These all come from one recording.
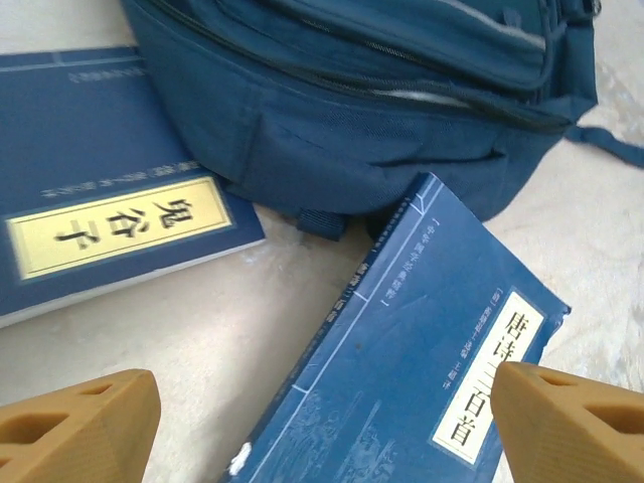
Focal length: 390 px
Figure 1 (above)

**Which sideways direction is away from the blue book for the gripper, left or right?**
right

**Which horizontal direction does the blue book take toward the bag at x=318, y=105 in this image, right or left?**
right

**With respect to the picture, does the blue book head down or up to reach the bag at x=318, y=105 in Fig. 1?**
up

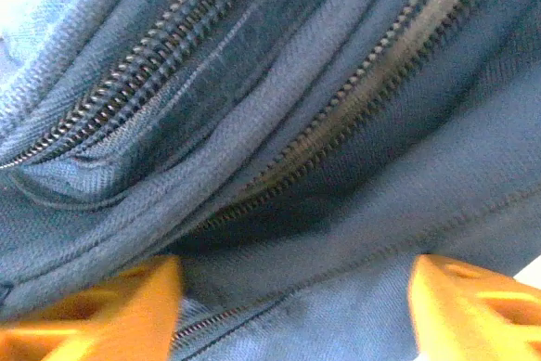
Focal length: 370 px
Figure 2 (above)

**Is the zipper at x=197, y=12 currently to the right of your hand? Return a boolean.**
false

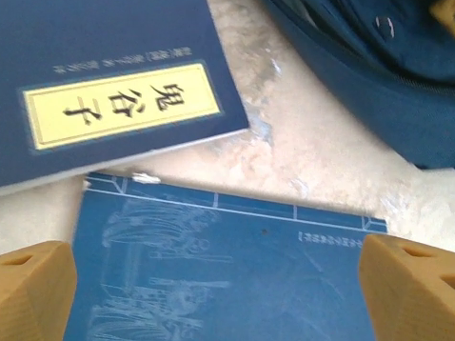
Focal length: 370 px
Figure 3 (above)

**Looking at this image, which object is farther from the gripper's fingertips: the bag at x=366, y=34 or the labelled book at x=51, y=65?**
the bag

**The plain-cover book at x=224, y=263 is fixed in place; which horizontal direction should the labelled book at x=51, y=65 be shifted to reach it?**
right

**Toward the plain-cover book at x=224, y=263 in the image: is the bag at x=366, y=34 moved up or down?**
down

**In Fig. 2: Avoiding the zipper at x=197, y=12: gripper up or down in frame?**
down

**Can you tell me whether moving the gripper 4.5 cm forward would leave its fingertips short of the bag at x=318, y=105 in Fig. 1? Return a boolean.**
true

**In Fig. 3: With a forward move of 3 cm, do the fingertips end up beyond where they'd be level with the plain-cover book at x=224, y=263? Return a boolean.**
false

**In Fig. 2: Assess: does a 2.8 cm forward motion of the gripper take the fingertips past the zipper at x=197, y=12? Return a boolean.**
true

